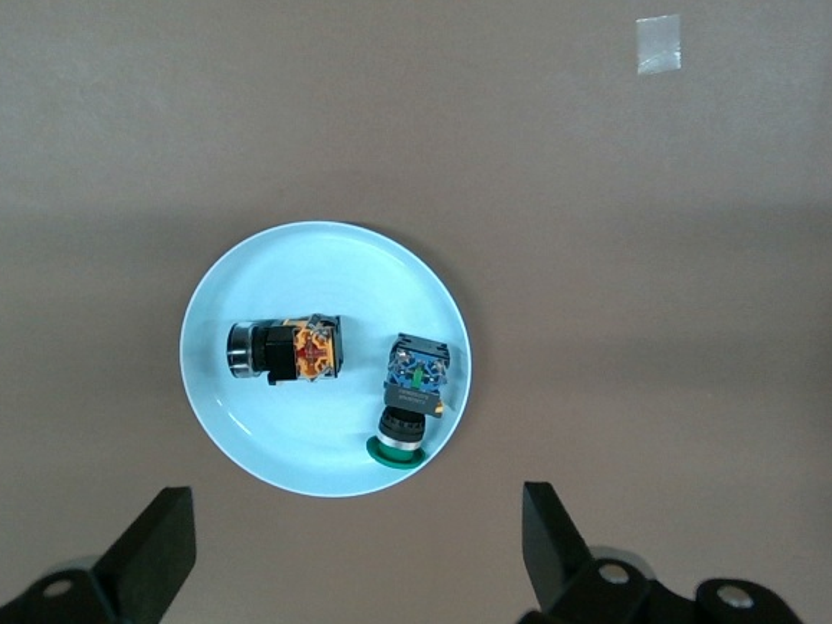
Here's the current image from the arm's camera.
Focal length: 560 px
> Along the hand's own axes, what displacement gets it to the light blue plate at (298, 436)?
5.8 centimeters to the left / 6.1 centimeters down / 21.3 centimeters forward.
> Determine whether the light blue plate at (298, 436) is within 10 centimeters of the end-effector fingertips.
No.
